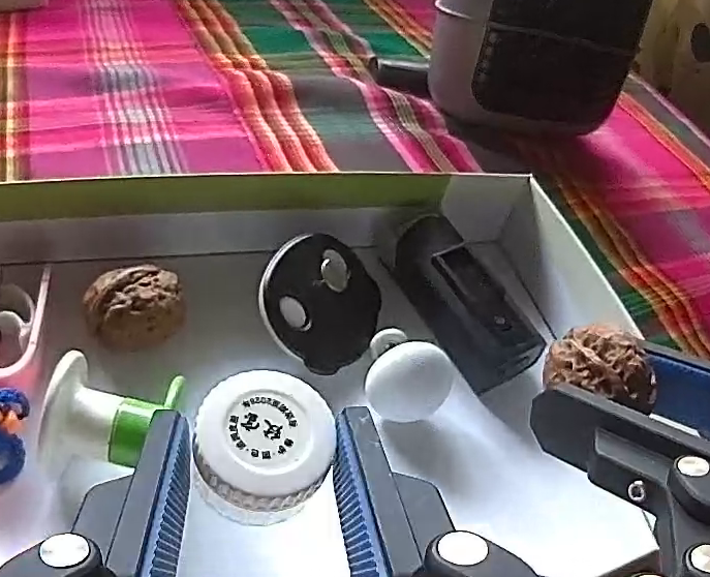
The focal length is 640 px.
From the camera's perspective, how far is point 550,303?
233 mm

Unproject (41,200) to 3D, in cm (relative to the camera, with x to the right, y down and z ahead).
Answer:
(-9.5, -2.7, 17.7)

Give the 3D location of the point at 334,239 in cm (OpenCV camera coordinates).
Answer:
(-0.7, -1.6, 20.5)

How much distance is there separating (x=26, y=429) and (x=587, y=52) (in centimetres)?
29.9

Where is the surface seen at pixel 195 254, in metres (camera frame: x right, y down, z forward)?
(-0.054, -0.011, 0.213)

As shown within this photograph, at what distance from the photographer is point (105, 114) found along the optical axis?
0.260 metres

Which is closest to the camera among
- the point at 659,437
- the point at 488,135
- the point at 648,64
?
the point at 659,437

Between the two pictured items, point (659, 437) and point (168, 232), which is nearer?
point (659, 437)

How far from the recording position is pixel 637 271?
0.917 feet

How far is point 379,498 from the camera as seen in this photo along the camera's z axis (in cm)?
9.3

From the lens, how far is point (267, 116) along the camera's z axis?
0.289 metres

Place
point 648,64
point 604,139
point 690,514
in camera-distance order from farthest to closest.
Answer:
point 648,64, point 604,139, point 690,514

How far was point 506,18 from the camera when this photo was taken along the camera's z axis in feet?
0.909

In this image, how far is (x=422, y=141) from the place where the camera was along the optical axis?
0.306m

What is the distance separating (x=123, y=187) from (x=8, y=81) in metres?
0.140

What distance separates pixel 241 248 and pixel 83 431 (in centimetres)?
9.7

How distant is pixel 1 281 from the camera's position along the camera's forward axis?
0.181 m

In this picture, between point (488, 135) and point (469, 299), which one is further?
point (488, 135)

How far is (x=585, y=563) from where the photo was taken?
0.171 m

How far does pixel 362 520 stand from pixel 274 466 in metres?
0.025

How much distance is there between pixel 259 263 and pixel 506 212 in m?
0.102

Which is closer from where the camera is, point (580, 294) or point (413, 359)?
point (413, 359)
